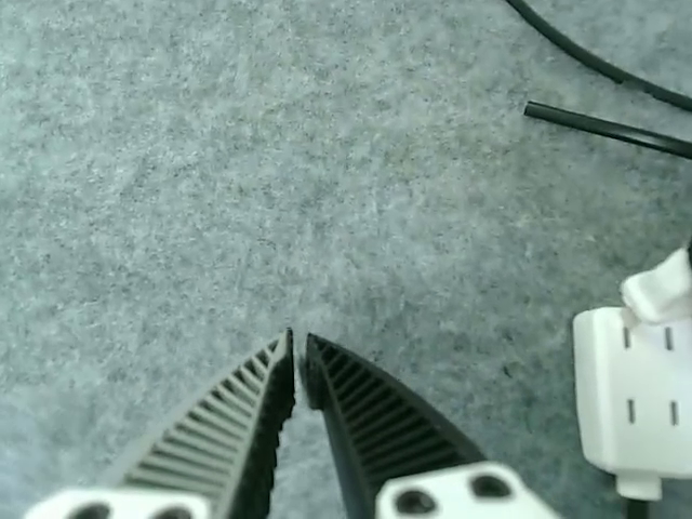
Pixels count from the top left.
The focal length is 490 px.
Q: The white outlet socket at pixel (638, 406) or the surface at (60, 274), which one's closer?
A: white outlet socket at pixel (638, 406)
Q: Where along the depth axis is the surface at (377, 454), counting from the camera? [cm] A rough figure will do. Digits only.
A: 8
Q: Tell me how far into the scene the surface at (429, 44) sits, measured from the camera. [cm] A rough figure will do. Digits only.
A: 20
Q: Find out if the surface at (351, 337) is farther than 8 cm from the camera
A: Yes
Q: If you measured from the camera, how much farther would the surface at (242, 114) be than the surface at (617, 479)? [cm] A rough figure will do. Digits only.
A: 5
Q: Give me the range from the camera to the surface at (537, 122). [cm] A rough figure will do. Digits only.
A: 19
